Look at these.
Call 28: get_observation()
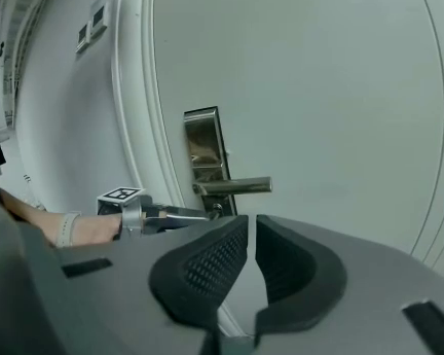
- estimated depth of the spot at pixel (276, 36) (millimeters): 167
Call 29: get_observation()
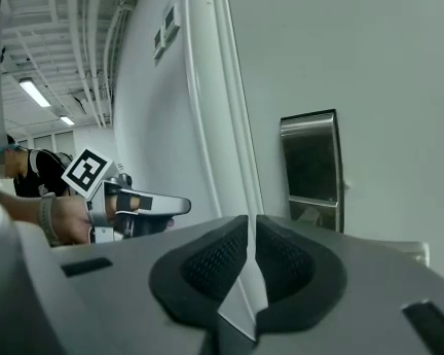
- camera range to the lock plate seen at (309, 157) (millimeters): 151
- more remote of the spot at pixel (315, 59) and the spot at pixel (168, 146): spot at pixel (168, 146)
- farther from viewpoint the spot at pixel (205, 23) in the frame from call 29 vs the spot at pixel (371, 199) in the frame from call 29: spot at pixel (205, 23) in the frame from call 29
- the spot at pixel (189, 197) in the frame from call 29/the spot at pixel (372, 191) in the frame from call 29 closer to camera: spot at pixel (372, 191) in the frame from call 29
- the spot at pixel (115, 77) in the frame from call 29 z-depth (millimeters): 1658
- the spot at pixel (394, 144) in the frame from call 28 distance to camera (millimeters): 156
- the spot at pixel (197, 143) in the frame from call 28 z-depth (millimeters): 281
